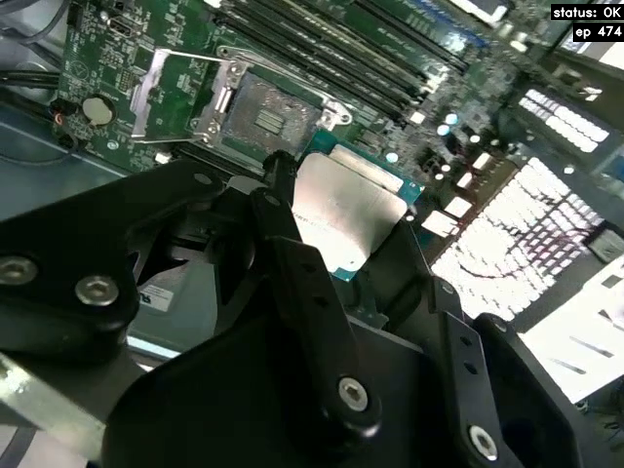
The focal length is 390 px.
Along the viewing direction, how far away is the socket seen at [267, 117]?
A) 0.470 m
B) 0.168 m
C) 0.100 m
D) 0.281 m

D)

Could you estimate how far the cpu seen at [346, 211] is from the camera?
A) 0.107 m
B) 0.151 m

B)

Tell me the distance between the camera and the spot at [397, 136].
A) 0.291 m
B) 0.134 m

A)

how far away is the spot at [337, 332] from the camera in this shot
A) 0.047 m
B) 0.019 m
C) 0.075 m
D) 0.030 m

C)

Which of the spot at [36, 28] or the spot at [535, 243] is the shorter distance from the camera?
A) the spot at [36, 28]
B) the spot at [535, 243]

B)

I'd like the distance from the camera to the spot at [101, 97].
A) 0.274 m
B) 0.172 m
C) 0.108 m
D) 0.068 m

A)

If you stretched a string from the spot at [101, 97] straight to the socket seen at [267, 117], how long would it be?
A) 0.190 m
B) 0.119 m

B)

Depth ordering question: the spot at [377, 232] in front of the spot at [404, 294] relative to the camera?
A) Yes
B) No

B)

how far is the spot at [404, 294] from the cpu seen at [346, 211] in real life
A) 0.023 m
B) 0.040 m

B)

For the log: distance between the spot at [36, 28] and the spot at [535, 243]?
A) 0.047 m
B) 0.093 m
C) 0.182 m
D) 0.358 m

D)

